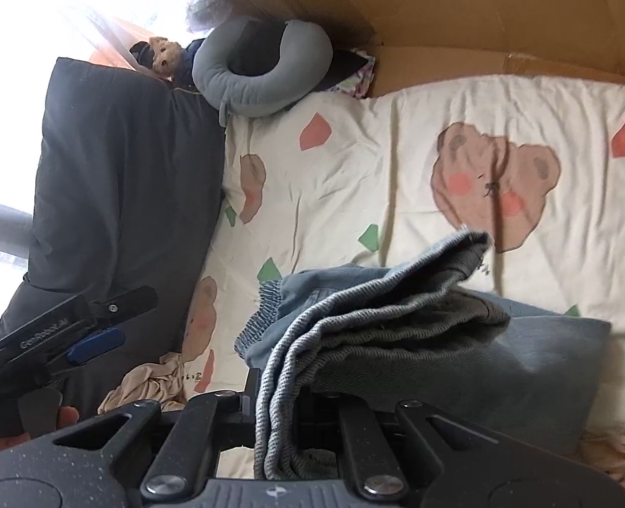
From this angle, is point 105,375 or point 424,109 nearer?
point 424,109

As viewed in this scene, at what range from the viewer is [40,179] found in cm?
64.6

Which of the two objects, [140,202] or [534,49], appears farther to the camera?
[140,202]

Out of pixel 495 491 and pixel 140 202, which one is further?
pixel 140 202

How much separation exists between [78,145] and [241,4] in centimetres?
47.5

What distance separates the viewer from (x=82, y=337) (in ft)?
0.64

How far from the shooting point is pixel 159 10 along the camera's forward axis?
2.333ft

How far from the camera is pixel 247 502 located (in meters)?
0.05

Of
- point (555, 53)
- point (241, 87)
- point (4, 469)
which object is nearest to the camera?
point (4, 469)

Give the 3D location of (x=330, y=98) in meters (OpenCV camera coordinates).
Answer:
(0.040, -0.306, 0.690)

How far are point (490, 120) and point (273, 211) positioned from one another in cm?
44.7

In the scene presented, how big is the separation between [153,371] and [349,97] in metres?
0.73

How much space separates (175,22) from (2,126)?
471 millimetres

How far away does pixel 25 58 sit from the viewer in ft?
1.82

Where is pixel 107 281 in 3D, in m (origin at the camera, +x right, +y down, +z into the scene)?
(-0.445, 0.053, 0.728)

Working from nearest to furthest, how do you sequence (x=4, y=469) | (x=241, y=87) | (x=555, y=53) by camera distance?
(x=4, y=469)
(x=555, y=53)
(x=241, y=87)

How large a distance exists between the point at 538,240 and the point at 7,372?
57.2cm

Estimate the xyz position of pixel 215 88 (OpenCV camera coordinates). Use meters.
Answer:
(-0.191, -0.346, 0.702)

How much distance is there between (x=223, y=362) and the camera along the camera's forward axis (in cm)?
73.8

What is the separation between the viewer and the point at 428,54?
2.170ft

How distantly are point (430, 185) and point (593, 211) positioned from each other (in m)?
0.26

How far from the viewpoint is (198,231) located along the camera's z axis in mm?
827

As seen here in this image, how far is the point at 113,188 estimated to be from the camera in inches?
27.27
